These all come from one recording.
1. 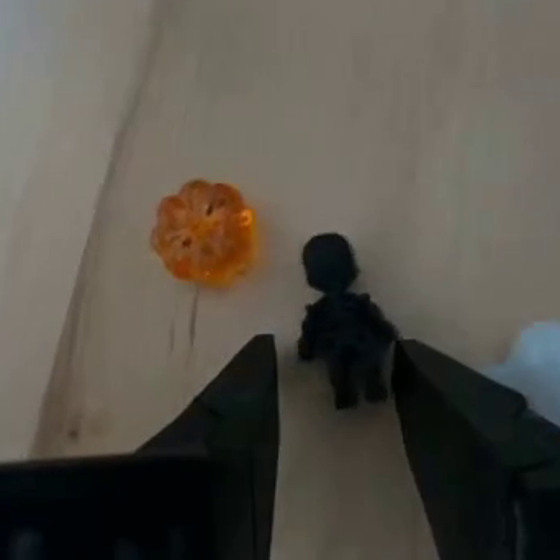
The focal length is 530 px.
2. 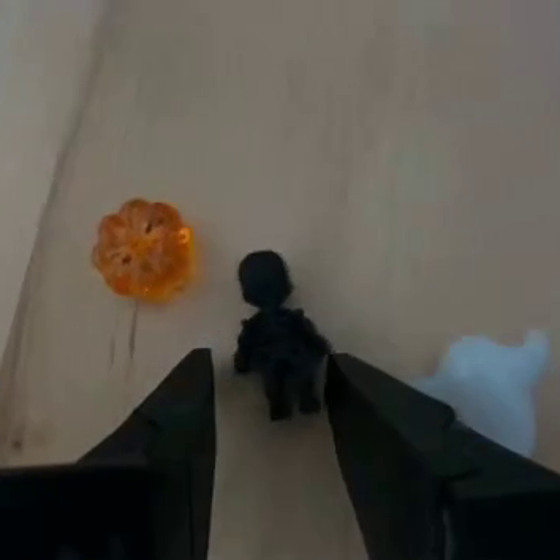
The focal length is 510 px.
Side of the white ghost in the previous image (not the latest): right.
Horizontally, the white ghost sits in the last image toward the right.
